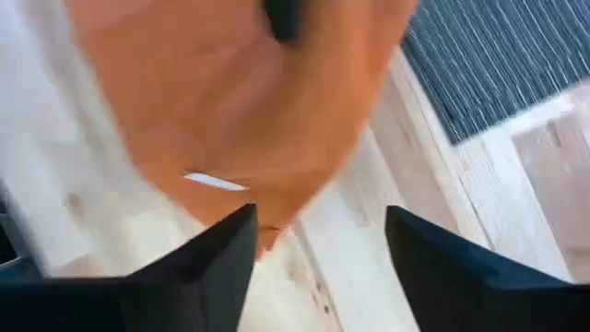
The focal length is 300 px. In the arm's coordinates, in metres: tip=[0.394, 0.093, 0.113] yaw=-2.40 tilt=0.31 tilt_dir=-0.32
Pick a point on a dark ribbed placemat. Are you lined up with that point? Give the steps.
Dark ribbed placemat: at (496, 51)
Spot straight below the gripper: (333, 176)
Gap right in the picture: about 0.113 m
Gap up in the picture: about 0.091 m
Picture right, in the arm's axes = (cos(yaw), sin(yaw)) = (cos(-2.40), sin(-2.40)) = (-0.737, -0.675)
Picture up, in the arm's axes = (-sin(yaw), cos(yaw)) = (0.675, -0.737)
Move = gap right * picture right + gap up * picture up = 0.113 * (-0.737, -0.675) + 0.091 * (0.675, -0.737) = (-0.022, -0.143) m
Goal = tip + move = (0.394, 0.093) + (-0.022, -0.143) = (0.372, -0.050) m
Length of the move = sqrt((-0.022)^2 + (-0.143)^2) = 0.145 m
Lined up (within 0.02 m)? 0.145 >= 0.02, so no
